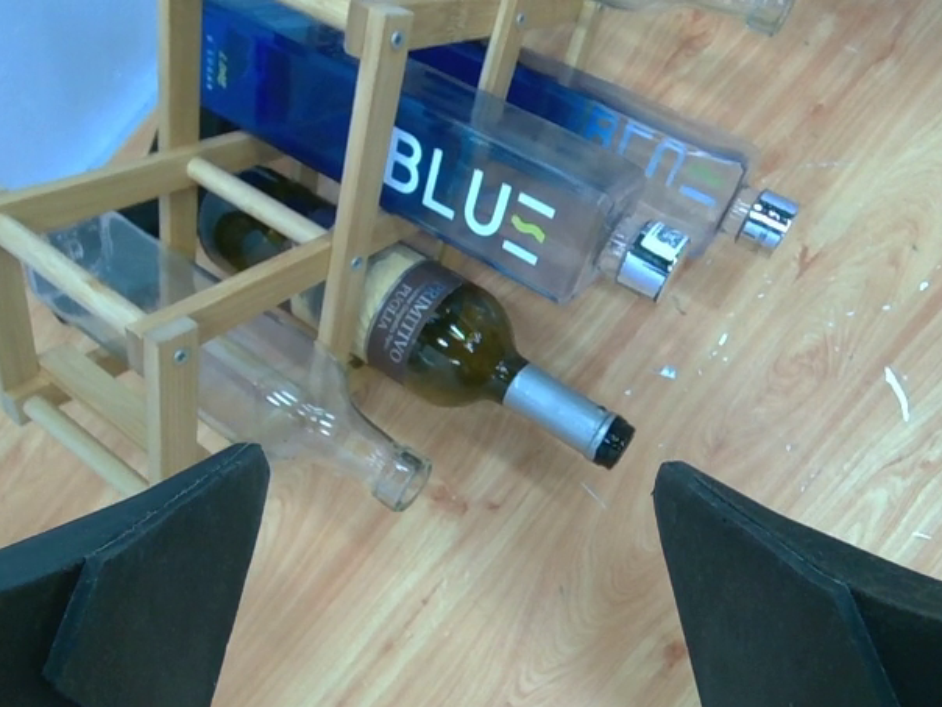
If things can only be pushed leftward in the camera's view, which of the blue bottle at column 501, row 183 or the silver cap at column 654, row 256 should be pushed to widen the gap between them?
The blue bottle

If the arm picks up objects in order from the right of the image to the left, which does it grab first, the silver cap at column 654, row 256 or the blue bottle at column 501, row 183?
The silver cap

